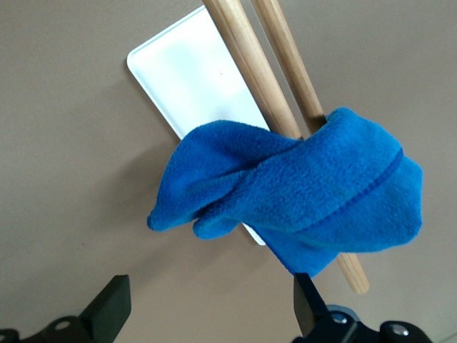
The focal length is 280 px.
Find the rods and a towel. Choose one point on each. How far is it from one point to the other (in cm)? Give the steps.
Rods: at (247, 58), depth: about 13.2 cm
Towel: at (307, 193), depth: about 13.7 cm
Gap across the image: about 7.1 cm
Depth gap = 13.7 - 13.2 = 0.5 cm
Straight-line distance = sqrt(gap across the image^2 + depth gap^2) = sqrt(7.1^2 + 0.5^2) = 7.1 cm
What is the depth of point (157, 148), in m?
0.255
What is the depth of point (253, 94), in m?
0.143
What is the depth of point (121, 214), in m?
0.254
